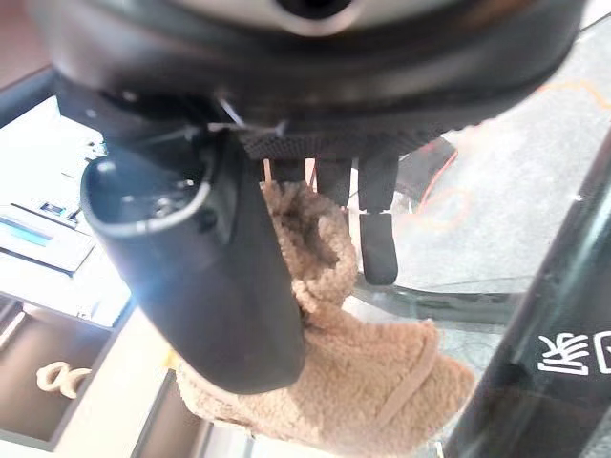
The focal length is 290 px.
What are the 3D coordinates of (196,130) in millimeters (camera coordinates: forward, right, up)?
(54, -20, 20)

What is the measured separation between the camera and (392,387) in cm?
8.7

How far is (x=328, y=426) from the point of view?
9.1 cm

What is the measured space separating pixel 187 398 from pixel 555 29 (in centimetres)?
14.2

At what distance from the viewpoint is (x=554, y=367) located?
0.16 meters

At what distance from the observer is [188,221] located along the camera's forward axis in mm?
51

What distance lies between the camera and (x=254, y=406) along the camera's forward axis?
9.4 cm

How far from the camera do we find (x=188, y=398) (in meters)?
0.11

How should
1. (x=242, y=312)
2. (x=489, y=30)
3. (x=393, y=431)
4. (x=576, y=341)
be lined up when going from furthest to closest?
(x=576, y=341)
(x=393, y=431)
(x=242, y=312)
(x=489, y=30)

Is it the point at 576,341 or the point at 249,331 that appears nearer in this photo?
the point at 249,331

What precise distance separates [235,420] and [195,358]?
5.4 centimetres

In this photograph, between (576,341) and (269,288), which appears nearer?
(269,288)

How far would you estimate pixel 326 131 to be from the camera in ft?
0.20

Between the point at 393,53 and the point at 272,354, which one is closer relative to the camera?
the point at 393,53

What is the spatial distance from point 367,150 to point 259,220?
3.7cm

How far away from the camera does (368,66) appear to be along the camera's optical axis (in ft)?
0.16

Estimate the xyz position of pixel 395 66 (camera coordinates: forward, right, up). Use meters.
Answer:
(0.049, 0.015, 0.029)

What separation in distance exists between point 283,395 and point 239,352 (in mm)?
28

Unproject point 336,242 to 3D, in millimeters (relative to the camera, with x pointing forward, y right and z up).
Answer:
(86, 9, -1)

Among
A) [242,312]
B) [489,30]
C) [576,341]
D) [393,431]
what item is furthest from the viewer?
[576,341]

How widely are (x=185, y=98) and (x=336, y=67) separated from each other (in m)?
0.03

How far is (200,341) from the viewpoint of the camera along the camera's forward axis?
0.07 meters
